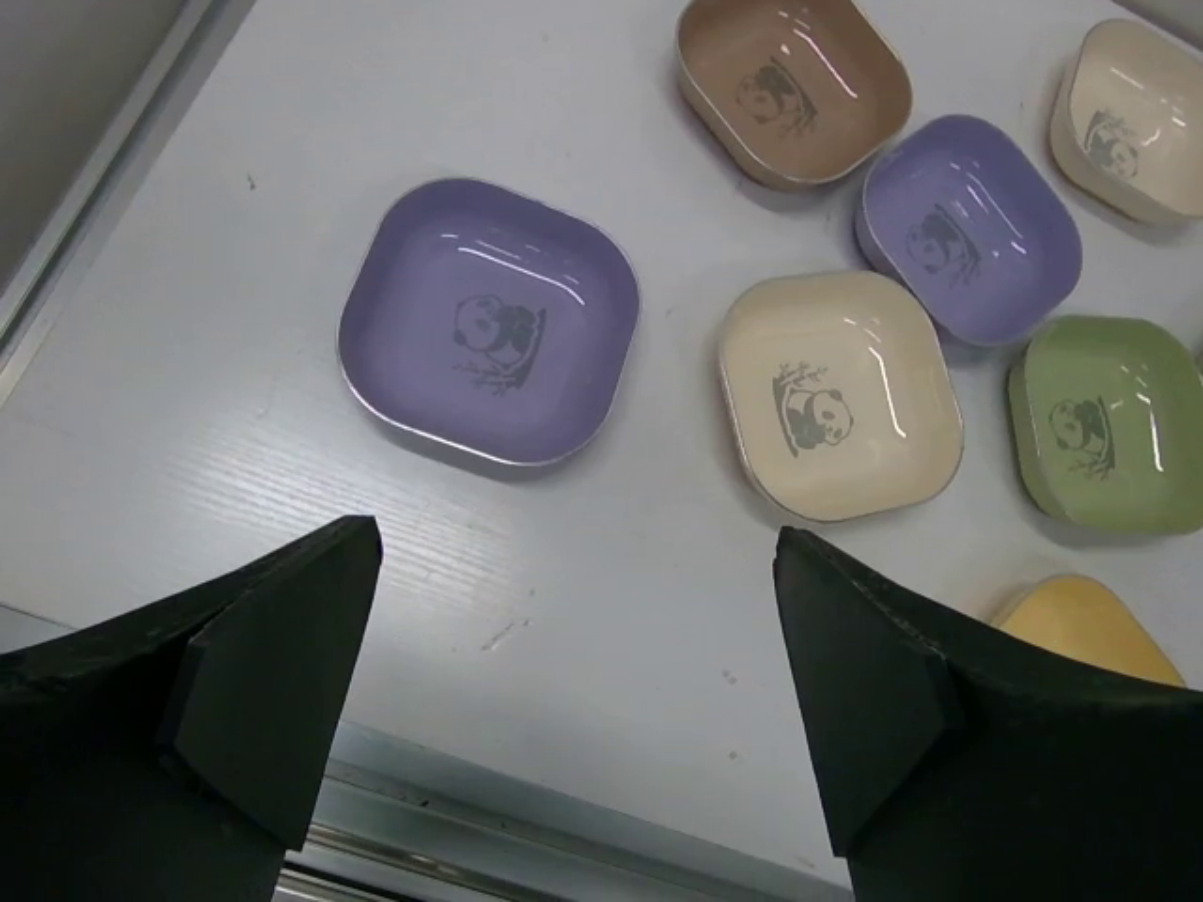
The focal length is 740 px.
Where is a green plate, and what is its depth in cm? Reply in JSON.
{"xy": [1104, 389], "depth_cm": 50.2}
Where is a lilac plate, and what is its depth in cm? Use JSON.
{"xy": [491, 314], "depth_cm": 40.8}
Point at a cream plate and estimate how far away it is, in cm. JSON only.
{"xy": [841, 403], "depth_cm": 45.0}
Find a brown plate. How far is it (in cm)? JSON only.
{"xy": [796, 83], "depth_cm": 49.5}
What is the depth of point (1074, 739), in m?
0.056
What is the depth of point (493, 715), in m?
0.368
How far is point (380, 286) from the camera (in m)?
0.387
